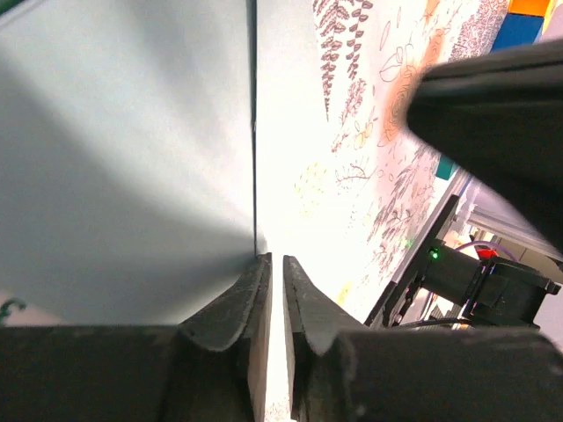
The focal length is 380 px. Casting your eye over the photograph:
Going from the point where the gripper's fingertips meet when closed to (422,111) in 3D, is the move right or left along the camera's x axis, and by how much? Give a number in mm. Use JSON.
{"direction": "right", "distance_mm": 33}

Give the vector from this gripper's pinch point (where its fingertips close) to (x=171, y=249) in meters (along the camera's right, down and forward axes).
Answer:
(-0.029, -0.009, -0.039)

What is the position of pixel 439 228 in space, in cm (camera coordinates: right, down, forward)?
(20.0, 2.2, 47.8)

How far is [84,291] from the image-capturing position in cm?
9.1

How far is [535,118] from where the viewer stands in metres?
0.068

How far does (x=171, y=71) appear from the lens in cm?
8.7

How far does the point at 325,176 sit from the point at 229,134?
7.5 centimetres

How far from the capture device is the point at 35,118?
0.222 feet

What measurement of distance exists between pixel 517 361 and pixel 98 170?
8.1 centimetres

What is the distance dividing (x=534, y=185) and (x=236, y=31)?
7.9cm

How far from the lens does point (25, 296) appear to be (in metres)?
0.080

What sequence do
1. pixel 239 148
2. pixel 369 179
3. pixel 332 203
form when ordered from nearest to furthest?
pixel 239 148
pixel 332 203
pixel 369 179

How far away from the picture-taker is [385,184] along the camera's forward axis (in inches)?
10.12

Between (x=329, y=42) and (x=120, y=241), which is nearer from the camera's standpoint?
(x=120, y=241)

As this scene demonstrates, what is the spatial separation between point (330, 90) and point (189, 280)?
0.090m

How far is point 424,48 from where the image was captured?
215 mm

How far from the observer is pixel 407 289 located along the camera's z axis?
1.487 feet

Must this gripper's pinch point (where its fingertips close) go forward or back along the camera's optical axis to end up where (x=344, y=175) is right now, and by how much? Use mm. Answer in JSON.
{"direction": "forward", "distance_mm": 44}

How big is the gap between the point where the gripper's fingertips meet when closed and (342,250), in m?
0.098

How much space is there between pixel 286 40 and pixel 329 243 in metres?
0.124

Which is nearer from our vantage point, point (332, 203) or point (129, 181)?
point (129, 181)

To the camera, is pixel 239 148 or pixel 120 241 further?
pixel 239 148

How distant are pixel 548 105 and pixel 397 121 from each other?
166 millimetres

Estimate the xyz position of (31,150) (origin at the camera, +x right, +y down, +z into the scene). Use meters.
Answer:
(-0.046, -0.011, 0.069)

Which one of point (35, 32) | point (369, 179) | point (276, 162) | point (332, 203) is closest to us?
point (35, 32)

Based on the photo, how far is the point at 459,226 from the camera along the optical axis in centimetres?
63.8

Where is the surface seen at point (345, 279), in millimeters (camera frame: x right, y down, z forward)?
(45, 48, 269)
